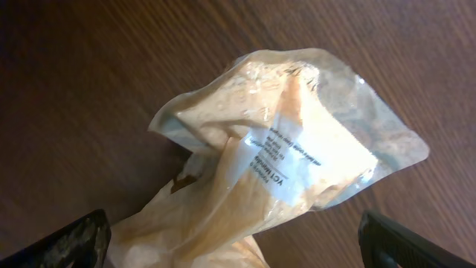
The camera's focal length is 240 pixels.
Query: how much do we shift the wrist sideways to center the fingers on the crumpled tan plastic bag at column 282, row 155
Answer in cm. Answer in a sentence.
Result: Measured left/right from the fingertips, the crumpled tan plastic bag at column 282, row 155 sits 2.1 cm to the right.
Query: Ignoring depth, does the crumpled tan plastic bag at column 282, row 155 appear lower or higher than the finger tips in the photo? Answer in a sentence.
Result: In the photo, the crumpled tan plastic bag at column 282, row 155 appears higher than the finger tips.
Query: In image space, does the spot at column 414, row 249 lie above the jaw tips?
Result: No.
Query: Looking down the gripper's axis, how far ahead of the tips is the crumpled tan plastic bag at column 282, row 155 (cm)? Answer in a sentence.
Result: In the gripper's forward direction, the gap from the tips to the crumpled tan plastic bag at column 282, row 155 measures 2.4 cm.
